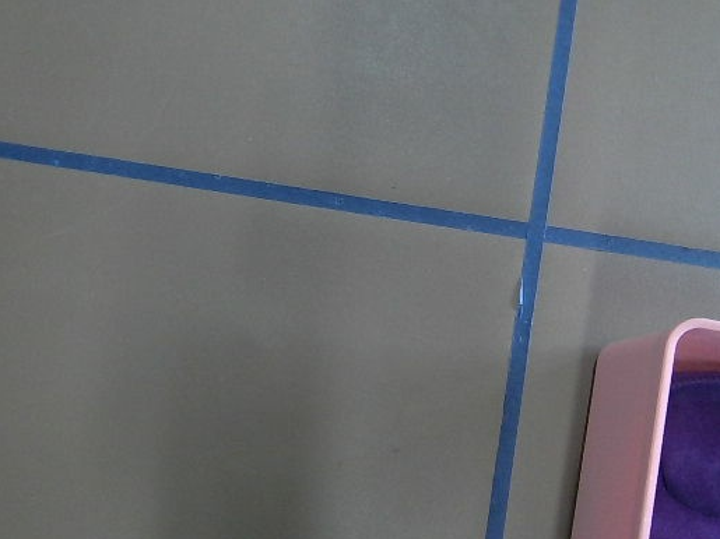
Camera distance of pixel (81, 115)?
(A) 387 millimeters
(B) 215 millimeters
(A)

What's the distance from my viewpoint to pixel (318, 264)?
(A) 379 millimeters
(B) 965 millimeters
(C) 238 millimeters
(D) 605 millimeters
(A)

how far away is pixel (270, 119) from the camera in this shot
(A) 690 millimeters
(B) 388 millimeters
(B)

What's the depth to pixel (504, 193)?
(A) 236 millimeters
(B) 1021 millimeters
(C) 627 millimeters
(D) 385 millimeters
(D)

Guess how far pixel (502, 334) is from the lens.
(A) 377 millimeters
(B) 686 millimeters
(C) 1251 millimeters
(A)

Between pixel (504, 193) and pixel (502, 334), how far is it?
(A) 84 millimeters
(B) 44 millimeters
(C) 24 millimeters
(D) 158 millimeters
(A)

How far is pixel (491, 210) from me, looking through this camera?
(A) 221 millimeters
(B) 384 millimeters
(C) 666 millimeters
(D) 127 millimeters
(B)

